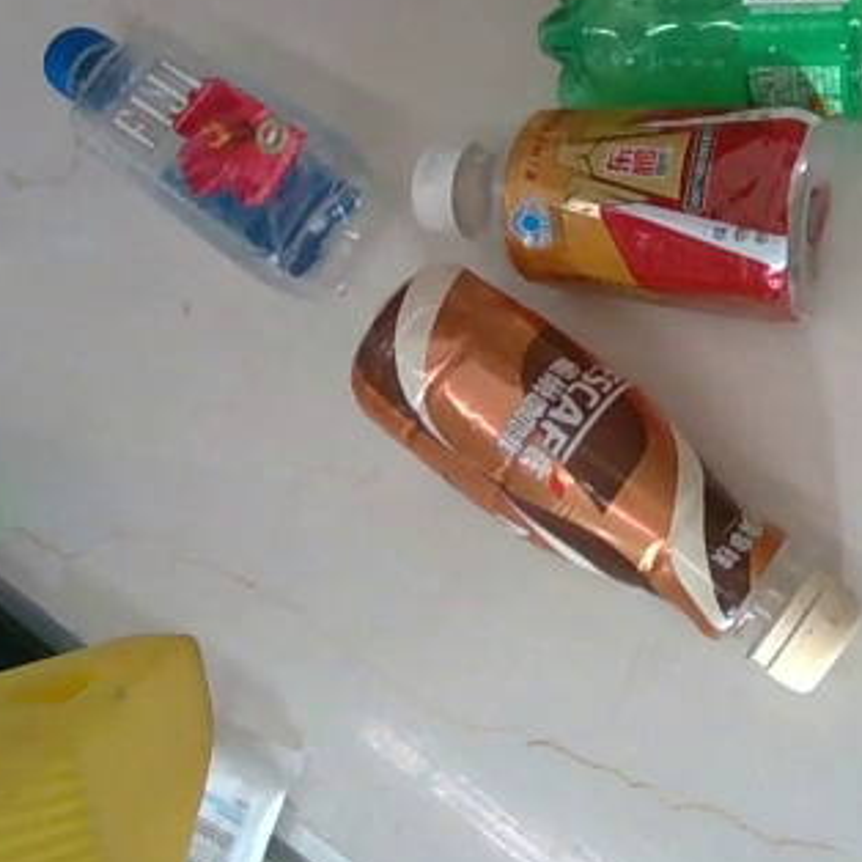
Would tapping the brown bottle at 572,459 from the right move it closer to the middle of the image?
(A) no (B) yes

B

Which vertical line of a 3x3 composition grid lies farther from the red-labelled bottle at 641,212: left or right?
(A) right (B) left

B

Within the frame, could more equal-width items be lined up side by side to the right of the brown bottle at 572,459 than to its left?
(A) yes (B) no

B

